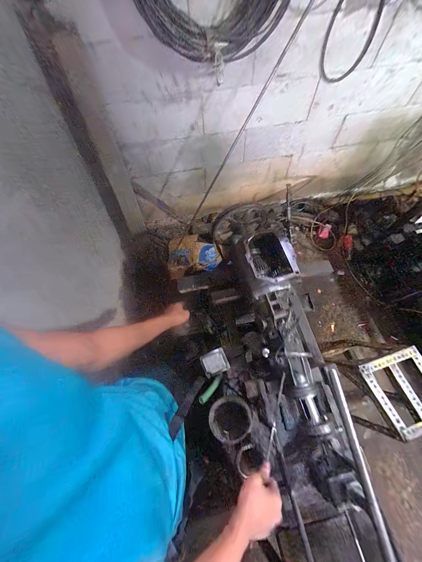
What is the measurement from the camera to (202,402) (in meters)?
0.628

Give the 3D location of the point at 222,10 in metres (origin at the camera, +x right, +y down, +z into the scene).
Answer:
(0.042, -1.005, 0.772)

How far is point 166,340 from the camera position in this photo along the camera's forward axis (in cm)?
76.5

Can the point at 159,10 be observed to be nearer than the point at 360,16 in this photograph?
Yes

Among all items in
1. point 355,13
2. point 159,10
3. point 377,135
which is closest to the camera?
point 159,10

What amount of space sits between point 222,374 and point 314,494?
1.173 ft

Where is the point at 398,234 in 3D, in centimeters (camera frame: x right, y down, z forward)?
(118.6, -29.3, 131.7)

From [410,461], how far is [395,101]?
194.9 centimetres

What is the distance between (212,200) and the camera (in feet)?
5.360

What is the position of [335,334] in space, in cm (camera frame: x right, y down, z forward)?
(81.0, 34.6, 134.7)

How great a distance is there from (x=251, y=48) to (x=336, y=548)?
5.320 ft

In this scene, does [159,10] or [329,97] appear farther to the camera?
[329,97]

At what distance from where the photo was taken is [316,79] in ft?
3.334

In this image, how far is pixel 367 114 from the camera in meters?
1.214

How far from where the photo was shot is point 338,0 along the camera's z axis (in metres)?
0.792

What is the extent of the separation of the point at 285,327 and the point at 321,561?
22.58 inches

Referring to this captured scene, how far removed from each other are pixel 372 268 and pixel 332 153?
2.660 ft

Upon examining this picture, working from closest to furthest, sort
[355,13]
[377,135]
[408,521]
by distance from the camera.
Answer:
[355,13] → [408,521] → [377,135]

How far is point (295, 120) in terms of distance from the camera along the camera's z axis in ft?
3.844

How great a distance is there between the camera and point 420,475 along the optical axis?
3.435 feet

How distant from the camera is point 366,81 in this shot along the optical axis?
3.483ft

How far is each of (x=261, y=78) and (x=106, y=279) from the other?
1.203 m
